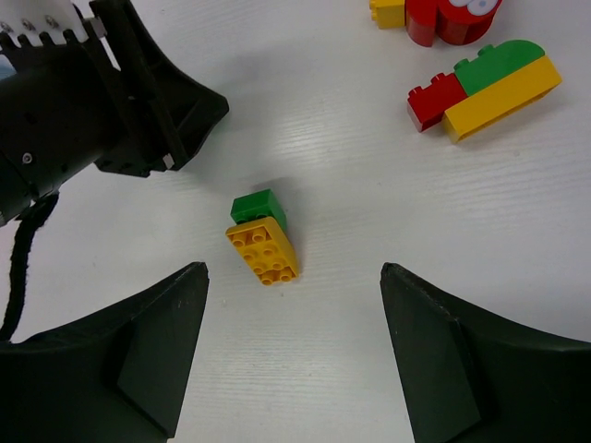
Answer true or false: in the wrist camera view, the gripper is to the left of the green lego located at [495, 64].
true
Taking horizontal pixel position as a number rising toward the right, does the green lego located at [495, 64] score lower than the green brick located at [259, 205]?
no
